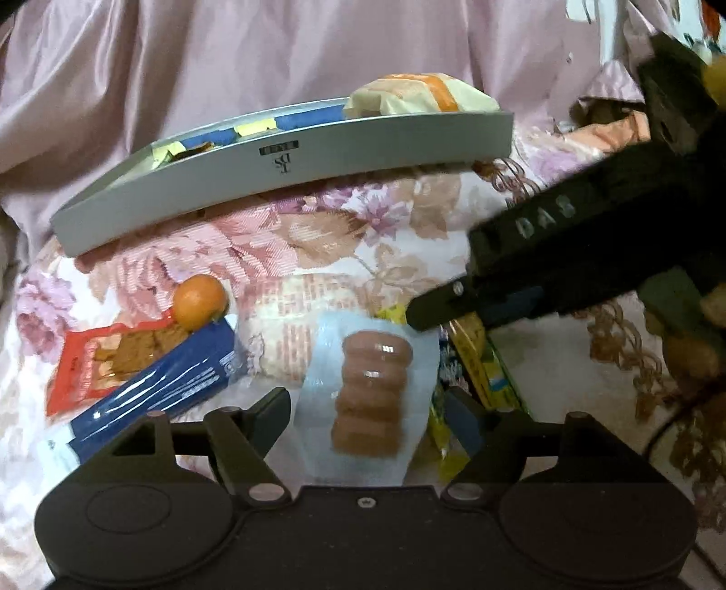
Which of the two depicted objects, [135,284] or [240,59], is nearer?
[135,284]

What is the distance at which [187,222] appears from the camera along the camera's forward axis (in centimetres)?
21.4

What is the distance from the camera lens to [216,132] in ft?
1.201

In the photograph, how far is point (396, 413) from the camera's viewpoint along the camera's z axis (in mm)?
145

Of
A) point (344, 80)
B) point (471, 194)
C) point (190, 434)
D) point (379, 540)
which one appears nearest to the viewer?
point (379, 540)

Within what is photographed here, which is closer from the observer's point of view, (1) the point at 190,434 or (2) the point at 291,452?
(1) the point at 190,434

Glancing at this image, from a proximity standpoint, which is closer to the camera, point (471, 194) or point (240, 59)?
point (471, 194)

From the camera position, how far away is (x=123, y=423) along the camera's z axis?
150 mm

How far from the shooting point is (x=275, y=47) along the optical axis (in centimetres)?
37.9

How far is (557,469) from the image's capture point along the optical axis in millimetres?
60

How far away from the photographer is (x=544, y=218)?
9.8 cm

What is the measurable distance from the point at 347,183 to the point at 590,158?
25.0cm

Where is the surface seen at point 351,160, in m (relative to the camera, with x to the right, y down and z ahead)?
(-0.010, -0.097, 0.201)

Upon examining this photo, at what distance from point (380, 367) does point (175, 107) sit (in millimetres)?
511

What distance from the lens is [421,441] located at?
154 millimetres

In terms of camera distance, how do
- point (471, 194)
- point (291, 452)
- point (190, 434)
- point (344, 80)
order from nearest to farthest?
point (190, 434), point (291, 452), point (471, 194), point (344, 80)

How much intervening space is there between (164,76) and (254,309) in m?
0.458

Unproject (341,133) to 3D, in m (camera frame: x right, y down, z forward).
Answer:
(-0.015, -0.109, 0.185)

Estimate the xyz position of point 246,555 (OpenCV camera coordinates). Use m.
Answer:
(-0.019, 0.039, 0.042)

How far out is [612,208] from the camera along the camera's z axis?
0.259 feet

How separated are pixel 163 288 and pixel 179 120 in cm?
35.8

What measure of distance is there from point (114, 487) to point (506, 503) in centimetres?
7.9

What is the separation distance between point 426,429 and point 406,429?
17mm
